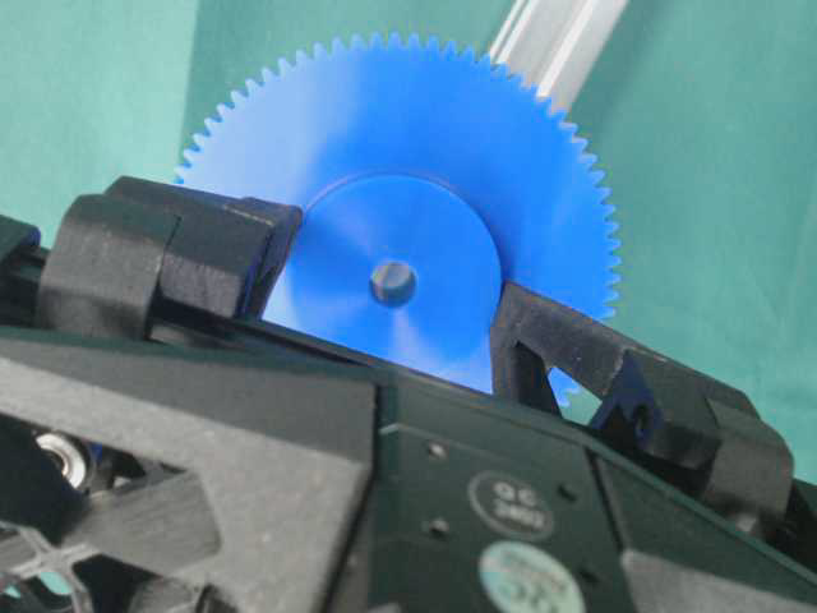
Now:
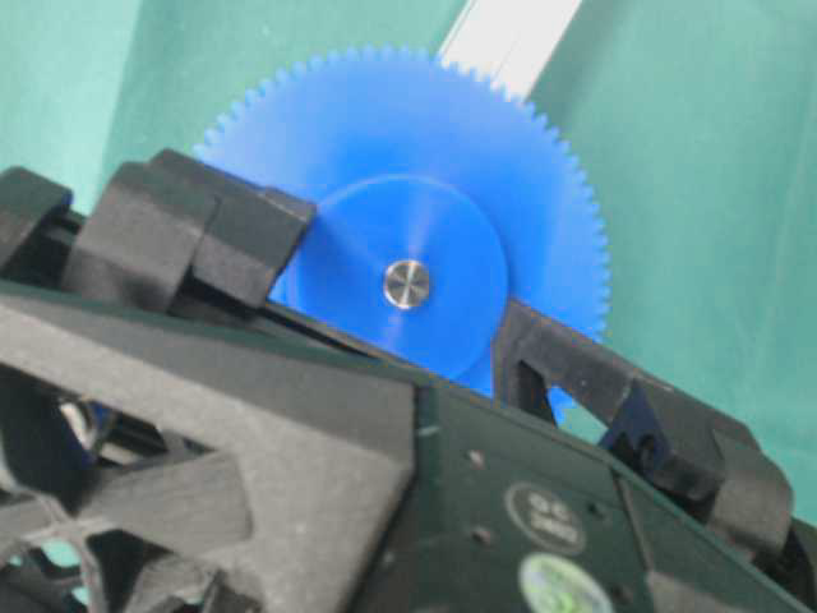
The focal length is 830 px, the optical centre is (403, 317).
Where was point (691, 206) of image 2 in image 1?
[726, 196]
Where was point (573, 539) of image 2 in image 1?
on the gripper
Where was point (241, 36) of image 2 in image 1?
[300, 43]
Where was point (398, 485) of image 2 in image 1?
moved
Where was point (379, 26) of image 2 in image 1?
[434, 30]
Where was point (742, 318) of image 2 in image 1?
[768, 295]
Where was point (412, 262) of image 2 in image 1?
moved
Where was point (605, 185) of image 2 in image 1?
[648, 179]
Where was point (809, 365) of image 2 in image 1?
out of view
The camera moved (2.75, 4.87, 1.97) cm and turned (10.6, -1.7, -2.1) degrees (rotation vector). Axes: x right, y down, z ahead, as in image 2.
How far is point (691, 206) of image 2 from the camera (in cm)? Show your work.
In image 1: (726, 196)
Lens distortion: small
Corrected for the turn = (726, 196) rotated by (-10.6, 1.7, 2.1) degrees = (753, 362)
Parallax in y = 362 - 206 = 156 px
Pixels from centre = 362 - 317 = 45 px
Depth = (focal length * move down - pixels from centre * move ahead) / parallax = (830 * 4.87 - 45 * 1.97) / 156 = (4042.1 - 88.65) / 156 = 3953.45 / 156 = 25.3 cm
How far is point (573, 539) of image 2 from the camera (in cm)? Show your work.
In image 1: it moves with the camera, so can't triangulate
Depth ≈ 9.0 cm
